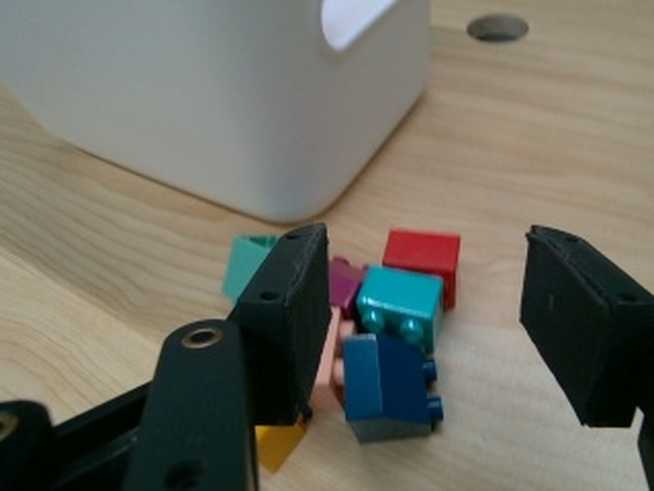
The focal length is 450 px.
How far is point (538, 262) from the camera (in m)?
0.097
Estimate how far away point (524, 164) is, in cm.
26.1
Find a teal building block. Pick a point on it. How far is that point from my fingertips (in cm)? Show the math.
Where the fingertips would meet: at (426, 279), depth: about 11.2 cm
Teal building block: at (399, 297), depth: about 17.6 cm
Ahead = object depth - fingertip depth = 17.6 - 11.2 = 6.4 cm
Right of the fingertips: about -0.5 cm
Down from the fingertips: about 1.2 cm
Straight-line distance = sqrt(ahead^2 + right^2 + down^2) = sqrt(6.4^2 + (-0.5)^2 + 1.2^2) = 6.5 cm
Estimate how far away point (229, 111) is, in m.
0.178
